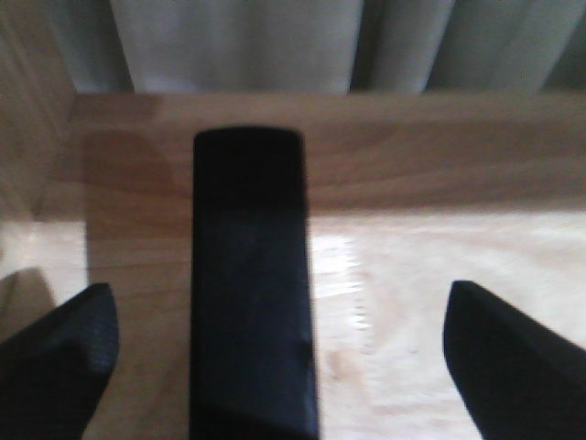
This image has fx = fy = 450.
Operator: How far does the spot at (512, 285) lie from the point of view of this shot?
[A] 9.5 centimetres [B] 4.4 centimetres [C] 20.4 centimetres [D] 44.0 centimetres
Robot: [C]
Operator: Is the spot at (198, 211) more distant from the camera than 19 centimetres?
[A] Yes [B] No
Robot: [B]
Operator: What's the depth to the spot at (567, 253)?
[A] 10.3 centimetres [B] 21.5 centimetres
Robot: [B]
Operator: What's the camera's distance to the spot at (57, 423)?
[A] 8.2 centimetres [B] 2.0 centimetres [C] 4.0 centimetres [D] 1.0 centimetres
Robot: [A]
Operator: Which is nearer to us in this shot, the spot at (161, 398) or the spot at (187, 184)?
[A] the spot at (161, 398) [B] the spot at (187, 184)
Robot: [A]
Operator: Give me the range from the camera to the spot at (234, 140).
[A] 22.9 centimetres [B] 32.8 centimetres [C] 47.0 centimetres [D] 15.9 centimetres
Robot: [D]
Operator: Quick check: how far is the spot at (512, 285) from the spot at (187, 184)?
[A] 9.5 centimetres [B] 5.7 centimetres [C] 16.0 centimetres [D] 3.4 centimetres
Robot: [C]
